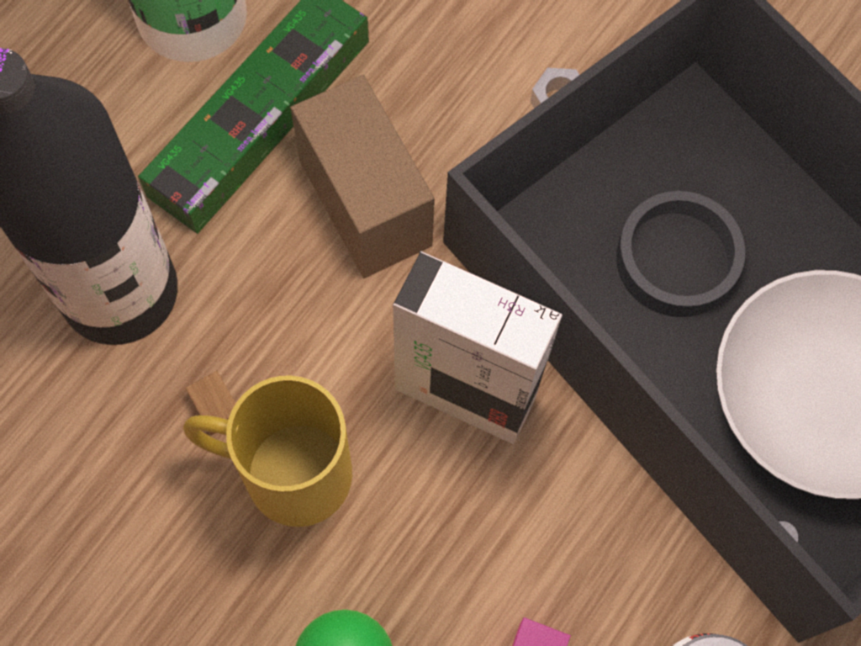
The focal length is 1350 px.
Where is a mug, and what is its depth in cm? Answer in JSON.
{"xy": [284, 448], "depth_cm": 95.1}
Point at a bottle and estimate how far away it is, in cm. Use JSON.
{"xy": [79, 209], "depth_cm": 77.4}
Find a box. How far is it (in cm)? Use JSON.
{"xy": [470, 346], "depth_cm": 81.1}
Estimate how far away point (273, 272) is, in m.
1.000
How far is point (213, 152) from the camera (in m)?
0.991
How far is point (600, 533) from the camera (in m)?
0.938
